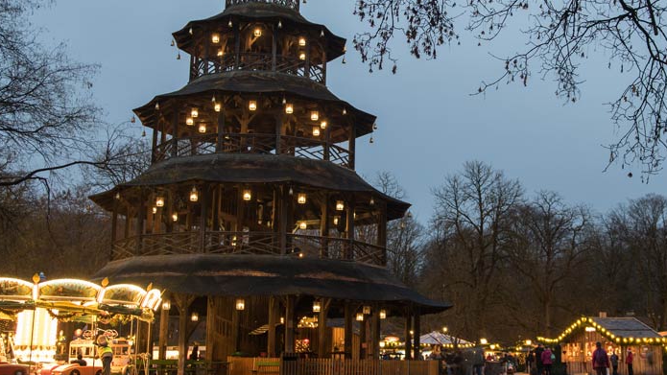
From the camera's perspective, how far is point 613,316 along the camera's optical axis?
6690 centimetres

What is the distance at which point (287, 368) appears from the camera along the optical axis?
100.0 feet

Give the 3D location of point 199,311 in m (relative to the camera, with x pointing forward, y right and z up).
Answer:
(36.24, -5.38, -5.01)

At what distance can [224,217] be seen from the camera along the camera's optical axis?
120 feet

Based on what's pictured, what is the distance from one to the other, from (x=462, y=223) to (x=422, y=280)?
9.38 m

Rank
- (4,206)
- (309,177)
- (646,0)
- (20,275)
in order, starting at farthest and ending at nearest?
1. (20,275)
2. (309,177)
3. (4,206)
4. (646,0)

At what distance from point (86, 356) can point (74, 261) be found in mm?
25963

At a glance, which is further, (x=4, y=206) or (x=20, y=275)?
(x=20, y=275)

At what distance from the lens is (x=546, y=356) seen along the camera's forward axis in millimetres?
36276

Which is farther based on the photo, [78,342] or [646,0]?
[78,342]

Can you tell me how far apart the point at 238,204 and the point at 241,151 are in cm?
249

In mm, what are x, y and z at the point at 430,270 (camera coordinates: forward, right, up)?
(64093, 7235, -6200)

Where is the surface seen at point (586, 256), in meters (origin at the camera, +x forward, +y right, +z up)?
(60.90, 18.24, -5.02)

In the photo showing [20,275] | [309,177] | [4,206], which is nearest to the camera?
[4,206]

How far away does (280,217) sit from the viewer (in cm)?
3248

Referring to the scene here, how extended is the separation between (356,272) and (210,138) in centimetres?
834

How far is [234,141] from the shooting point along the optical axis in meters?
38.4

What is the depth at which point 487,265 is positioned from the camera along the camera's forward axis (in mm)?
56801

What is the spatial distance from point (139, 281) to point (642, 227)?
4551 centimetres

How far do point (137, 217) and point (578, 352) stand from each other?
2459 centimetres

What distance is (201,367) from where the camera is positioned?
31.9 metres

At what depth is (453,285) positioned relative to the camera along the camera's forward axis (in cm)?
5600

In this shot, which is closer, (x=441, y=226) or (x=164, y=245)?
(x=164, y=245)
